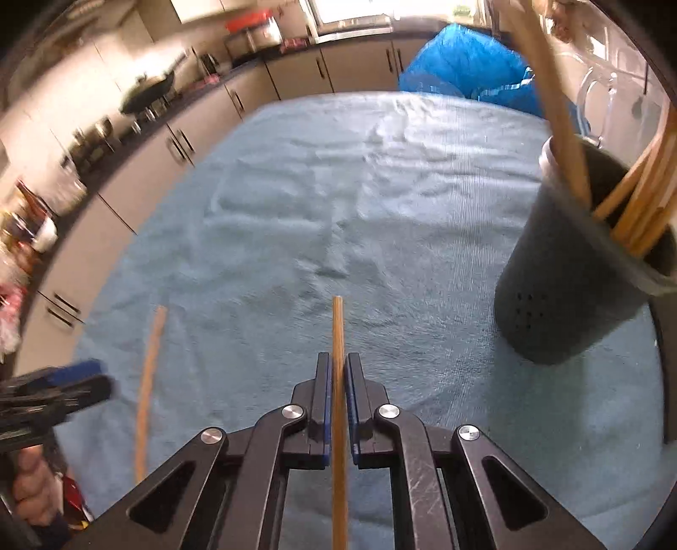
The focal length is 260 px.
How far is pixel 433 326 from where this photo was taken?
0.143 meters

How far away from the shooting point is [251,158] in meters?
0.300

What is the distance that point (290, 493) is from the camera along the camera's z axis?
0.366 ft

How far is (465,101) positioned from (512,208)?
262mm

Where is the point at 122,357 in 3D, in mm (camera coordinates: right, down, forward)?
(-206, 63, 185)

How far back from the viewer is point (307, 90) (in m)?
1.128

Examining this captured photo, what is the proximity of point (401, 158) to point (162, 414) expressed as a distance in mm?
311

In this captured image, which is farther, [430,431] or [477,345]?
[477,345]

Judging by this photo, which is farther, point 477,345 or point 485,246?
point 485,246

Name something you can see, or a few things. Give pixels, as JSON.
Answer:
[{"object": "dark holder cup", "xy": [563, 271]}, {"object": "wooden chopstick", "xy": [337, 334]}]

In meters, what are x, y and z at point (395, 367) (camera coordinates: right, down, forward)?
(0.034, 0.041, 0.137)

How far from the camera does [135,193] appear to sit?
2.277 feet

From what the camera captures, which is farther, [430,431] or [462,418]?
[462,418]

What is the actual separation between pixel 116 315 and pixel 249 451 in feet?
0.887

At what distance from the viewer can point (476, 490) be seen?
0.139ft

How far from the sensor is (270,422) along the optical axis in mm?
73

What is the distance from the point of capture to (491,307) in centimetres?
13.9

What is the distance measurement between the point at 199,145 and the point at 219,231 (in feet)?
3.279
